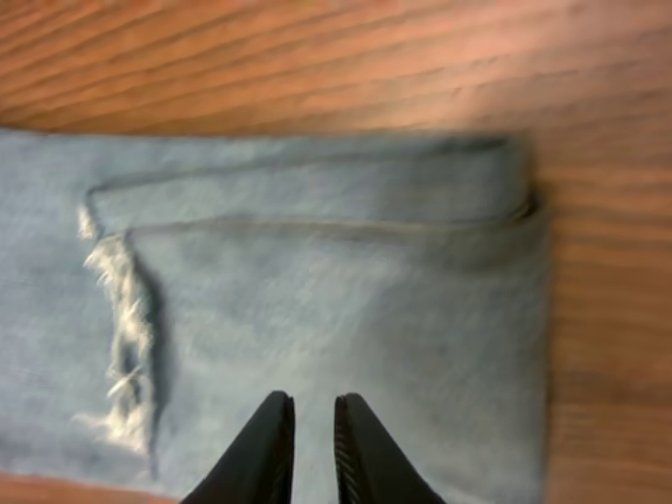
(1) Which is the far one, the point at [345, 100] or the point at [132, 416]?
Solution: the point at [132, 416]
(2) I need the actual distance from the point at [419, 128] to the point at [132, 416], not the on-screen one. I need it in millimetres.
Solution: 198 mm
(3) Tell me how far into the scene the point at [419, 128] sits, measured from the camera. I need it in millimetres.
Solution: 157 mm
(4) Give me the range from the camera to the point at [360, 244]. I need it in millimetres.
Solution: 173 mm
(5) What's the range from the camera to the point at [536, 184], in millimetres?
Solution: 150 mm
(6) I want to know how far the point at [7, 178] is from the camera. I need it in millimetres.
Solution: 222 mm
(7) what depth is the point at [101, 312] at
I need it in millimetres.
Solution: 222 mm
